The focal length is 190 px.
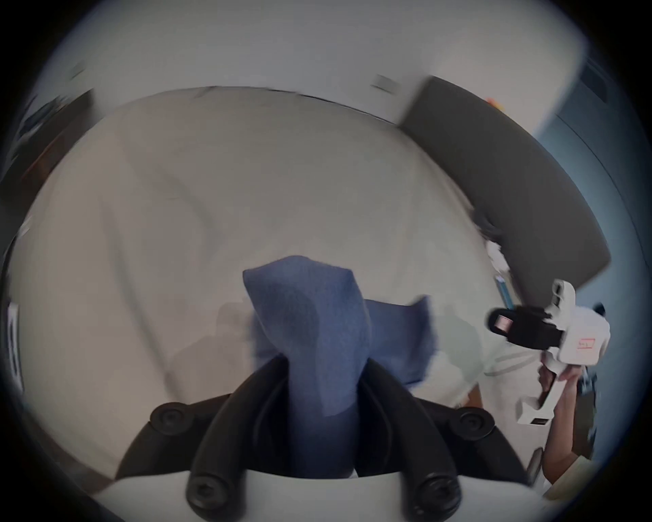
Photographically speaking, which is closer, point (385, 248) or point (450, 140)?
point (385, 248)

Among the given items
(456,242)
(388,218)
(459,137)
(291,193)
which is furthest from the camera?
(459,137)

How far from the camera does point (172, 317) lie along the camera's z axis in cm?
20.3

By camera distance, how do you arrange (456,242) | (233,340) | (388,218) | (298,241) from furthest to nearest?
(456,242) > (388,218) > (298,241) > (233,340)

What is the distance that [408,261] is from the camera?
16.37 inches

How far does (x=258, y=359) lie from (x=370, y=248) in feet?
0.967

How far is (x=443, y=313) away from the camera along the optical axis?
37.1cm

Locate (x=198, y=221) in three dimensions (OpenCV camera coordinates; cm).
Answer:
(-22.8, -7.2, 29.2)

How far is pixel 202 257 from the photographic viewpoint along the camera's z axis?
0.866 ft

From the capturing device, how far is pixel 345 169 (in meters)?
0.544

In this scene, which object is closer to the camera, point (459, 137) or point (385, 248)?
point (385, 248)

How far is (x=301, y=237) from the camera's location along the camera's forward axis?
35.0 cm

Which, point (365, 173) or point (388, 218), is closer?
point (388, 218)

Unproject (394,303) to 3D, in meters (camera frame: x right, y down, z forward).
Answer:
(0.127, 0.078, 0.342)

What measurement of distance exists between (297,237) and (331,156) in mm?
375

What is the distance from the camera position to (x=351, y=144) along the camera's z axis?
0.679 metres

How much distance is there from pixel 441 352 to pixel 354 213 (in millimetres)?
362

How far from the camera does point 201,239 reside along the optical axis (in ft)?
0.911

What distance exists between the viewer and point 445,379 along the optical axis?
289 mm

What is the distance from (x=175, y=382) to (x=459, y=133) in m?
1.330

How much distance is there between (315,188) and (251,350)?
0.374m

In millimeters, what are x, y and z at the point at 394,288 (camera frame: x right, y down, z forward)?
(134, 53, 360)

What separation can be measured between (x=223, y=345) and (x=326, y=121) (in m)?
0.968
